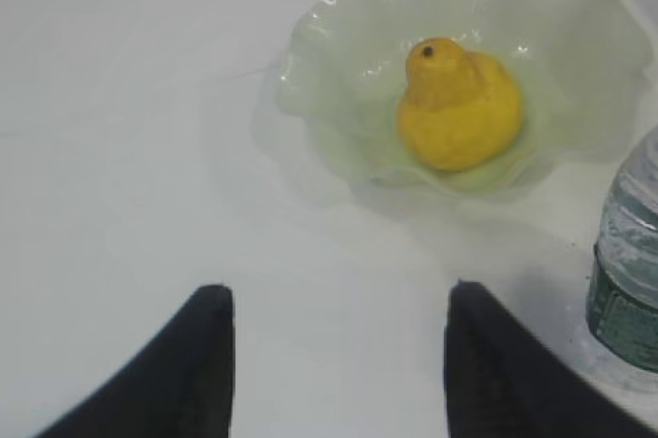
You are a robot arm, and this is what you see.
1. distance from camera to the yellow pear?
39.0 centimetres
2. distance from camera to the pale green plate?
48.0 centimetres
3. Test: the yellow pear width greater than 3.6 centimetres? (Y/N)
Y
